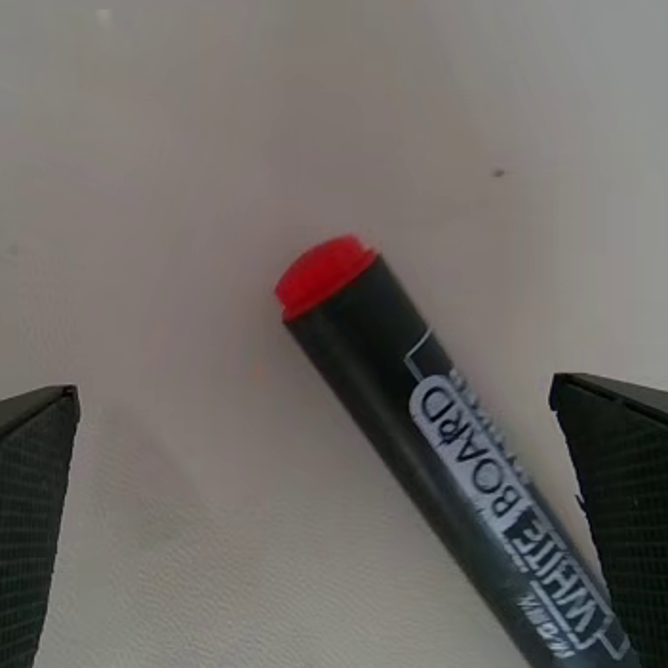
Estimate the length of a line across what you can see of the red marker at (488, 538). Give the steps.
True size ≈ 1.7 cm
Edge pixels: (456, 560), (543, 502)
Apparent size = √((543 - 456)² + (560 - 502)²) = 105 px
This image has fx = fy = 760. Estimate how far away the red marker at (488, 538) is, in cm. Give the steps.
Distance from the camera = focal length × true size / apparent size = 760 × 1.7 / 105 = 12.3 cm
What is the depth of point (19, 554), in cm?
7.8
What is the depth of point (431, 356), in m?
0.118
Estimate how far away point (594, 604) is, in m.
0.120
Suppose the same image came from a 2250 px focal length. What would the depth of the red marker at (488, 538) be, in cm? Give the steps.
Distance from the camera = focal length × true size / apparent size = 2250 × 1.7 / 105 = 36.4 cm
